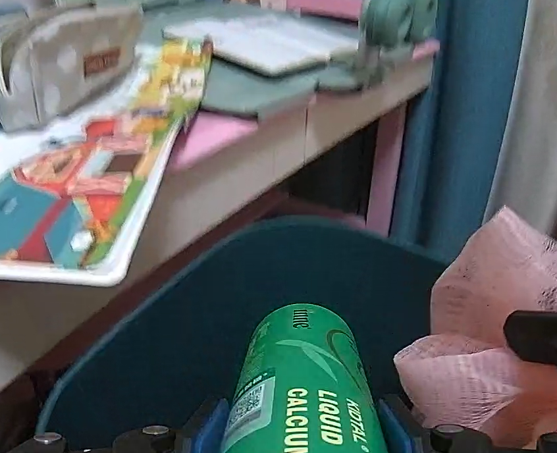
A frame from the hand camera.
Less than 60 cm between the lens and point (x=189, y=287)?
Yes.
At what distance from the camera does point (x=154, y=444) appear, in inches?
4 in.
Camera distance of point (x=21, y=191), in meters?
0.27 m.
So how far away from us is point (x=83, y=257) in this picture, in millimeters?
217 mm.
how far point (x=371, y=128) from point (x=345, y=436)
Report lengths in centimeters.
112 cm.
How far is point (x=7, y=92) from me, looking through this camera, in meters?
0.32 m.
